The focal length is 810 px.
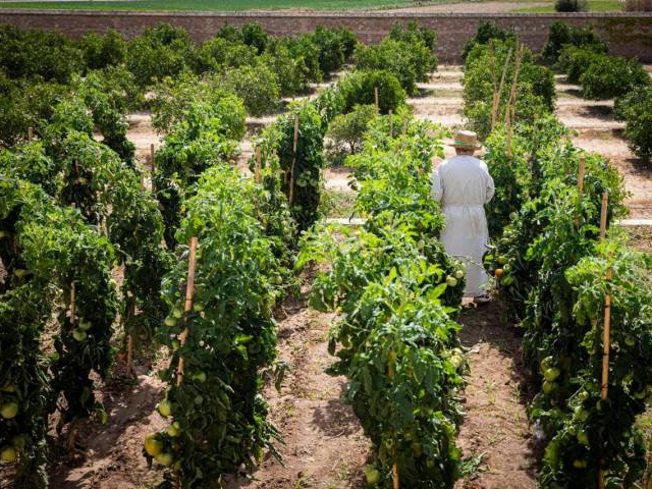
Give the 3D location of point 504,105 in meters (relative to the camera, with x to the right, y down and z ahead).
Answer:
(3.06, -2.38, 13.71)

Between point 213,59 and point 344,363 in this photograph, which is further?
point 213,59

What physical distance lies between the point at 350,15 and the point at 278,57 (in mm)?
10836

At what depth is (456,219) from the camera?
7795 mm

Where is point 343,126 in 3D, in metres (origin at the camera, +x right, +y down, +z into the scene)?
(0.30, -1.99, 13.61)

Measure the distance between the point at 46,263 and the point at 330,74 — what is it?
21.3 metres

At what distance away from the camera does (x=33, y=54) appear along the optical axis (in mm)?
20415

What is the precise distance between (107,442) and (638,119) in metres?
10.9

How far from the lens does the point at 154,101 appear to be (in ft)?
48.9

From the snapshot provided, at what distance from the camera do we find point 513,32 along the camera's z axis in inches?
1112

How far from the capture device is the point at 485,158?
826 cm

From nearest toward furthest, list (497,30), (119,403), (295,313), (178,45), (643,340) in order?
1. (643,340)
2. (119,403)
3. (295,313)
4. (178,45)
5. (497,30)

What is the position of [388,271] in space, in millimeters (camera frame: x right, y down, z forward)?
(394, 170, 5052)

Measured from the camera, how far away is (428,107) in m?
19.4

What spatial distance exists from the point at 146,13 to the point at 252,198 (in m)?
26.1

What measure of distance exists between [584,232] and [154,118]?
33.6 ft

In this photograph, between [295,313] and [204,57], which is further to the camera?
[204,57]

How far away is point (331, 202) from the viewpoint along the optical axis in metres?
10.7

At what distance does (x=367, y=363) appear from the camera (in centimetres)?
436

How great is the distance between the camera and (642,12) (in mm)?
28104

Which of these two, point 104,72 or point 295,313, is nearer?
point 295,313

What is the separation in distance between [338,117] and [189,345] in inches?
372

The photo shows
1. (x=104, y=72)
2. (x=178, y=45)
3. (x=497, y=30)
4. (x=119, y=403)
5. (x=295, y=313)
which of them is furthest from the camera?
(x=497, y=30)
